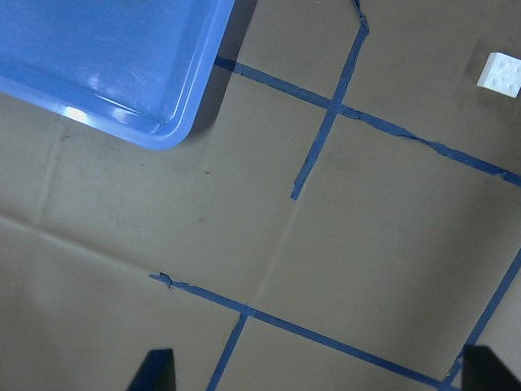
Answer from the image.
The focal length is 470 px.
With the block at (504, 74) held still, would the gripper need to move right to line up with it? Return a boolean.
true
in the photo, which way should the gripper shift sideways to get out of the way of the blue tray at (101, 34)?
right
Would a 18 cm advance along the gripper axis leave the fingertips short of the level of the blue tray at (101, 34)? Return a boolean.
true
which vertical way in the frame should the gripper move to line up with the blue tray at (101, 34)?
up
